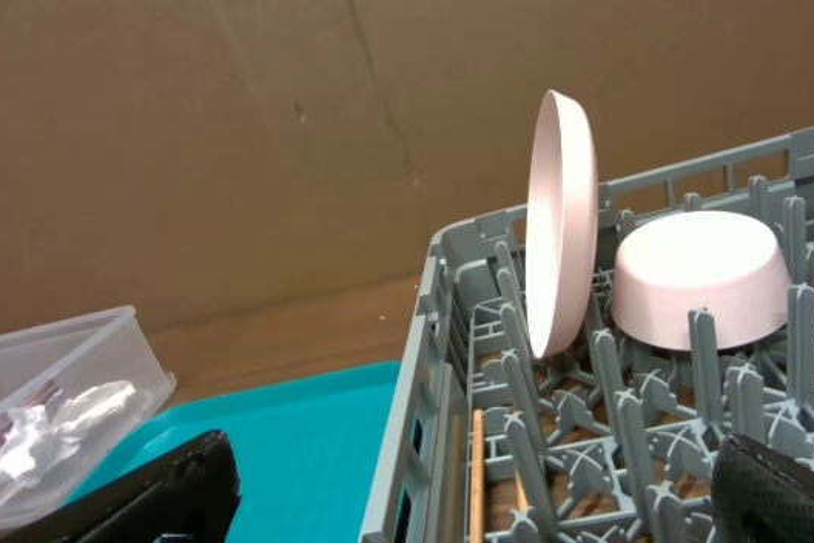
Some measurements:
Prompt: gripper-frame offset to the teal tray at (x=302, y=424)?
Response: left: 5.8 inches / down: 8.8 inches / forward: 10.4 inches

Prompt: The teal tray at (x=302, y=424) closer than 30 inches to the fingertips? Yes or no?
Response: yes

